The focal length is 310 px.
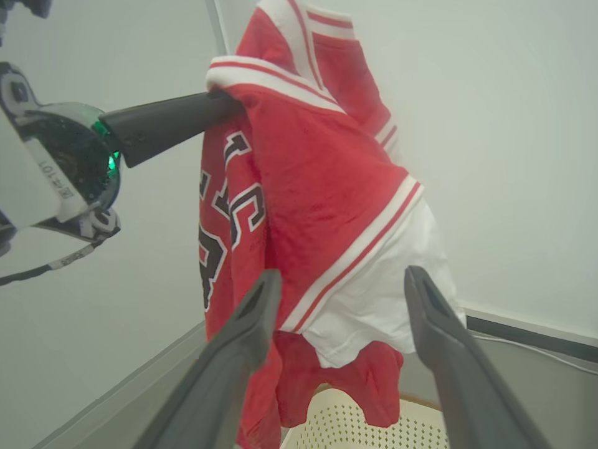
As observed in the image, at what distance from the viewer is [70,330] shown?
25.33 inches

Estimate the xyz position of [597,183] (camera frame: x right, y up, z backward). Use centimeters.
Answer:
(51.8, 7.6, -47.1)

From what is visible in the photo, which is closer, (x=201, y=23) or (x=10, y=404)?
(x=10, y=404)

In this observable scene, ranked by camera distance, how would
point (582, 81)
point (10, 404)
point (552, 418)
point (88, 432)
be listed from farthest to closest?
point (88, 432)
point (10, 404)
point (552, 418)
point (582, 81)

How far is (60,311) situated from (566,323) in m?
1.05

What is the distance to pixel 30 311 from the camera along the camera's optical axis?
58.8 centimetres

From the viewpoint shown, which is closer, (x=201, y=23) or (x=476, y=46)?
(x=476, y=46)

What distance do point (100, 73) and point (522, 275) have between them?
967mm

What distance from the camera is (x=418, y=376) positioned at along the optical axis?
1.984 ft

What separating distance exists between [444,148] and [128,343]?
0.83m

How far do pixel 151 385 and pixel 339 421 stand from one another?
53.5 centimetres

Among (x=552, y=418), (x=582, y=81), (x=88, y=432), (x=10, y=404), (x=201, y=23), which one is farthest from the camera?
(x=201, y=23)

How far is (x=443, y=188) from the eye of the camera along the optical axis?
2.119 feet

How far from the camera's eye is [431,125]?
2.016ft

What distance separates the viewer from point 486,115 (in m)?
0.55

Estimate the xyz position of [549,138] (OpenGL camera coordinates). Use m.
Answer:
(0.438, 0.154, -0.496)

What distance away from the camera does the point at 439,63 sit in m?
0.56

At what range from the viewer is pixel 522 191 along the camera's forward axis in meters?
0.55

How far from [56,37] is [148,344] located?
2.155ft

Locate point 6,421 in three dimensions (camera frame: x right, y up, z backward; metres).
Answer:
(-0.542, -0.363, -0.567)

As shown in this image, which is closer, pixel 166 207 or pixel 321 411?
pixel 321 411

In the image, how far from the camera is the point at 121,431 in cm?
71.4

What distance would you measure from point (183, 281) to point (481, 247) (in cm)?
74.3
